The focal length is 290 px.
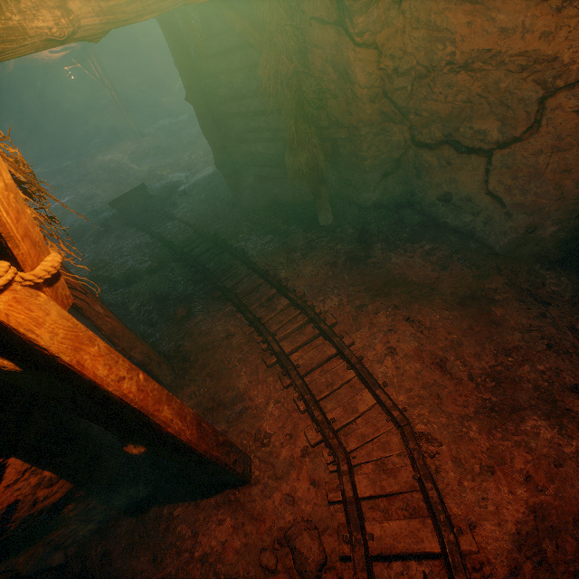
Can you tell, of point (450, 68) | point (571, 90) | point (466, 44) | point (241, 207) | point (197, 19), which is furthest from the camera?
point (241, 207)

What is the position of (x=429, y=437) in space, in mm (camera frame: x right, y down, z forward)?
(1378, 1458, 2854)

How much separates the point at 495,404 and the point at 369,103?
170 inches

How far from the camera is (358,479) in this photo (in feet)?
9.20

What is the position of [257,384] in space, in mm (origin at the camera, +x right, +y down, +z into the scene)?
(-438, 1302, 3949)

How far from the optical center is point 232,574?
103 inches

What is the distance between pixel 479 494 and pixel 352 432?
1171mm

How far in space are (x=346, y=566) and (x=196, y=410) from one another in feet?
7.89

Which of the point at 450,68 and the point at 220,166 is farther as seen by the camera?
the point at 220,166

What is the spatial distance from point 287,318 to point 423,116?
11.9ft

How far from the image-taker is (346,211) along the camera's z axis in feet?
20.5

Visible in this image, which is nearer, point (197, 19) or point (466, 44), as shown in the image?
point (466, 44)

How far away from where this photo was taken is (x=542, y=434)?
2.64 m

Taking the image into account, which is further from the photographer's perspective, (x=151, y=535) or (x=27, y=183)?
(x=151, y=535)

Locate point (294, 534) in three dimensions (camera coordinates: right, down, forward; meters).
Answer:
(0.05, 2.25, 2.66)

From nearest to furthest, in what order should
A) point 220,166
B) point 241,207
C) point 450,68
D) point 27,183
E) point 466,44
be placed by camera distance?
point 27,183 → point 466,44 → point 450,68 → point 220,166 → point 241,207

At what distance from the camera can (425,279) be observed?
4.48m

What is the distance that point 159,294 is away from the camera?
5746 mm

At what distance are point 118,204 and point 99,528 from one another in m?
7.79

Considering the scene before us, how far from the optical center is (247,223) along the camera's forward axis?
23.0 feet

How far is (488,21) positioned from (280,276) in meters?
4.07

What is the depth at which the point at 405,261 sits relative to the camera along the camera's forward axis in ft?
15.7

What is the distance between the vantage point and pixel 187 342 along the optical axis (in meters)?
4.60
